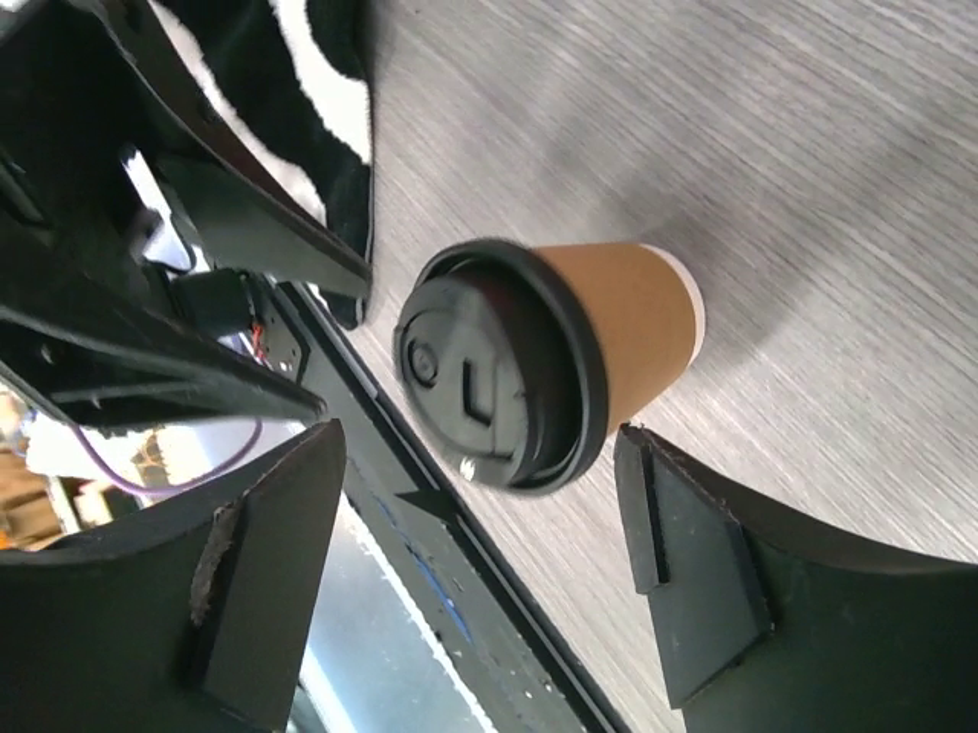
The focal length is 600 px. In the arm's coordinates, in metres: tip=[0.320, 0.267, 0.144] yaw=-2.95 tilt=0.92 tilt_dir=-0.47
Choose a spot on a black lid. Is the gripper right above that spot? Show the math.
Black lid: pixel (497, 355)
Spot straight below the gripper: (589, 389)
Error right in the image ≈ -0.020 m
Error up in the image ≈ 0.010 m
Image right, in the arm's axes = (cos(yaw), sin(yaw)) = (cos(-2.95), sin(-2.95)) = (-0.982, -0.190)
Image up, in the arm's axes = (-sin(yaw), cos(yaw)) = (0.190, -0.982)
Move = error right × image right + error up × image up = -0.020 × (-0.982, -0.190) + 0.010 × (0.190, -0.982) = (0.022, -0.006) m
Target = tip + move = (0.320, 0.267) + (0.022, -0.006) = (0.342, 0.261) m
Distance to move = √(0.022² + (-0.006)²) = 0.023 m
Lined up (within 0.02 m)? 0.023 ≥ 0.02, so no
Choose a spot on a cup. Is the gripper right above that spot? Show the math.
Cup: pixel (531, 350)
Spot straight below the gripper: (589, 389)
Error right in the image ≈ -0.013 m
Error up in the image ≈ 0.012 m
Image right, in the arm's axes = (cos(yaw), sin(yaw)) = (cos(-2.95), sin(-2.95)) = (-0.982, -0.190)
Image up, in the arm's axes = (-sin(yaw), cos(yaw)) = (0.190, -0.982)
Move = error right × image right + error up × image up = -0.013 × (-0.982, -0.190) + 0.012 × (0.190, -0.982) = (0.015, -0.009) m
Target = tip + move = (0.320, 0.267) + (0.015, -0.009) = (0.335, 0.258) m
Distance to move = √(0.015² + (-0.009)²) = 0.017 m
Lined up (within 0.02 m)? 0.017 < 0.02, so yes
